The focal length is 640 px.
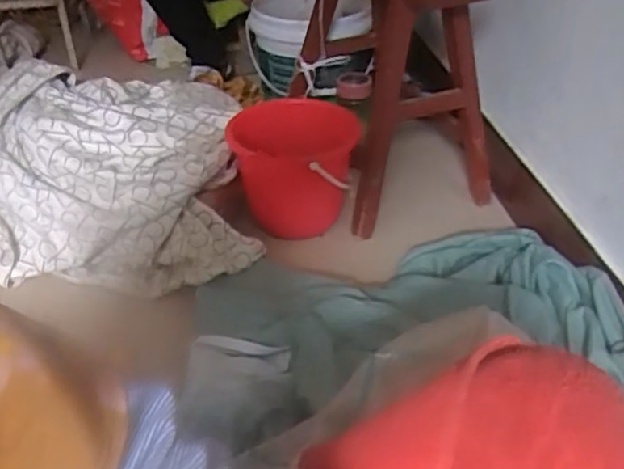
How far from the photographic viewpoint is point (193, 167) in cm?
102.4

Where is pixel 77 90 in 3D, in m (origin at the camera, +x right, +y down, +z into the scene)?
(-0.418, -0.255, 1.124)

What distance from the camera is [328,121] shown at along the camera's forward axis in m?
1.083

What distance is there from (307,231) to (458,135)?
350mm

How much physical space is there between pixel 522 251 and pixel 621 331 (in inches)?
7.08

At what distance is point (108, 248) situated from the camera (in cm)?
109.2

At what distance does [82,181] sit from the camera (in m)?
1.046

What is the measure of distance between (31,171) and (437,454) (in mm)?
947

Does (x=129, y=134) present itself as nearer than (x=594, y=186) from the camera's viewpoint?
No

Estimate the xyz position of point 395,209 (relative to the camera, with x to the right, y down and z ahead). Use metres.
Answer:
(0.169, -0.050, 1.322)

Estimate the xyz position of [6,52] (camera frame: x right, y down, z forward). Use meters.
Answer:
(-0.825, -0.489, 1.697)

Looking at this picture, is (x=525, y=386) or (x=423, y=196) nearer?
(x=525, y=386)

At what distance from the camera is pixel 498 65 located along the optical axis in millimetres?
1194

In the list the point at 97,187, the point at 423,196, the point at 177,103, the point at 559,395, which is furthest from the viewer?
the point at 423,196

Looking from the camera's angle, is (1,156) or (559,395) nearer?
(559,395)

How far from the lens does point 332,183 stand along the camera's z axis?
1.028 metres

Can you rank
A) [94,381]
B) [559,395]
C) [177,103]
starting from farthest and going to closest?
[177,103] → [559,395] → [94,381]

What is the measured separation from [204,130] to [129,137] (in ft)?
0.446

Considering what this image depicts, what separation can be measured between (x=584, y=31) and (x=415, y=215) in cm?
47.8

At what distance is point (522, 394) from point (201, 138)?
848mm

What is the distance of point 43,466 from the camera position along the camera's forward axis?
0.237m

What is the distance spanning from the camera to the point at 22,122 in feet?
3.473

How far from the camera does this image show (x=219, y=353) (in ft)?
2.948
